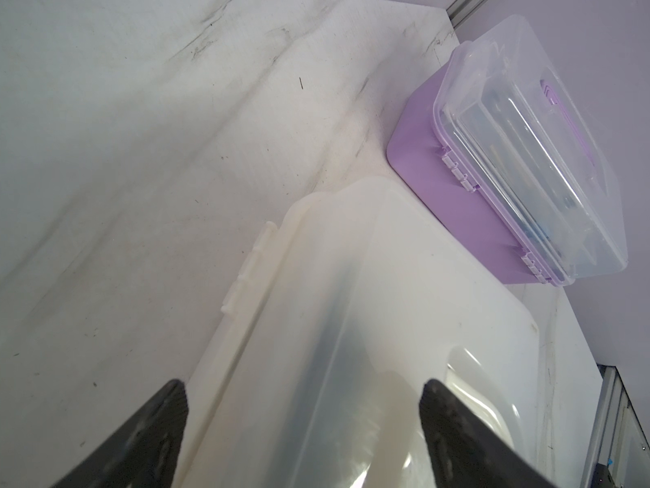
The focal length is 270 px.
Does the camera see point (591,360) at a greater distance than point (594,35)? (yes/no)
yes
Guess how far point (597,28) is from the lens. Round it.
Point (597,28) sits 0.45 m from the camera.
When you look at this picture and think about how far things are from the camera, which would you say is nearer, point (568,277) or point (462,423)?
When point (568,277) and point (462,423) are compared by distance to the camera, the closer is point (462,423).
